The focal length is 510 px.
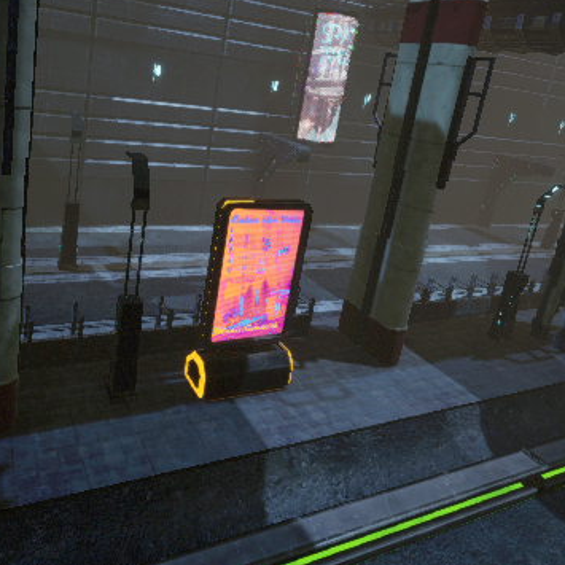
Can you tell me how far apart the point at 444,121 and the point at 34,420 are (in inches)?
477

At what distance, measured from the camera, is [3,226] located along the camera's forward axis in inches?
336

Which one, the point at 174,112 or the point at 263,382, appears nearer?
the point at 263,382

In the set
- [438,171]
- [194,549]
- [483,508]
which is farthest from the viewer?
[438,171]

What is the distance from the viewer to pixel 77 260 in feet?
61.1

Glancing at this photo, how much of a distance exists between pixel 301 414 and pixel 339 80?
1917 centimetres

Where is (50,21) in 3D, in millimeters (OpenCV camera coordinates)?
(-9119, -10257, 17610)

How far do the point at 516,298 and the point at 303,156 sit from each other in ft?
32.0

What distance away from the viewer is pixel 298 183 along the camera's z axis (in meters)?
27.3

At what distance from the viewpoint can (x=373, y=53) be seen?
86.4 ft

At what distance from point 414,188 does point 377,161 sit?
157 cm

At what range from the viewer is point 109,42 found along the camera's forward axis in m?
19.3

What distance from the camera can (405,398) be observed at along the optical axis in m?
14.8

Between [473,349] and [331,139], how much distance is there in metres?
13.7

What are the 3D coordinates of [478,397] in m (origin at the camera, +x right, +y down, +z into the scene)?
(5.22, 2.92, 15.66)

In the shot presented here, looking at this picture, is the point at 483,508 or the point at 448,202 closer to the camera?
the point at 483,508

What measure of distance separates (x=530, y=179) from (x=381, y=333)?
2756 centimetres

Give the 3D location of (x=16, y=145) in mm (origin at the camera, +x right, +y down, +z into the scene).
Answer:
(-4592, -2355, 8004)

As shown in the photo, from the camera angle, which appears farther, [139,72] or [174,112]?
[174,112]

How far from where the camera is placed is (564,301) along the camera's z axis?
2069 centimetres

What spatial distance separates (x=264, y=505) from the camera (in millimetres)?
11457

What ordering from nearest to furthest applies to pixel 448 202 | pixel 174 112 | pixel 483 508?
pixel 483 508 < pixel 174 112 < pixel 448 202

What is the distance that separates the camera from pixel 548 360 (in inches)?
739
